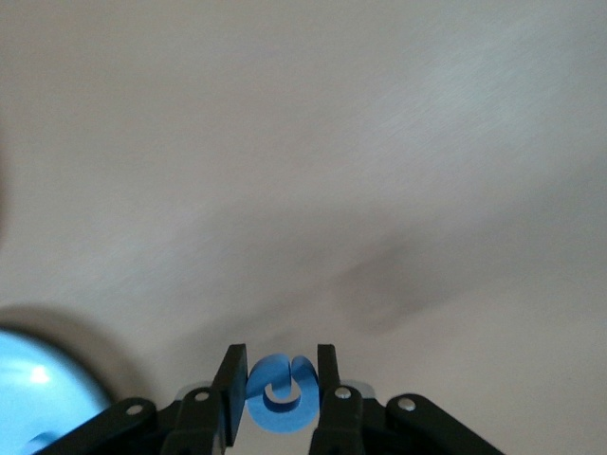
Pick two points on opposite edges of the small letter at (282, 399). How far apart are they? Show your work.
Actual span ~ 3.0 cm
Edges: (282, 354), (282, 433)
Apparent span = 433 - 354 = 79 px
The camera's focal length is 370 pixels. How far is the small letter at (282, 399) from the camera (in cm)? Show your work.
Distance from the camera = focal length * actual span / apparent span = 370 * 3.0 / 79 = 14.1 cm
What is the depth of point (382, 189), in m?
0.205
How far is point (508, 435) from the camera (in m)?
0.213
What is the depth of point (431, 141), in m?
0.198
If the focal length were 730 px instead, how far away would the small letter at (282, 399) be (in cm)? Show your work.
Distance from the camera = focal length * actual span / apparent span = 730 * 3.0 / 79 = 27.7 cm
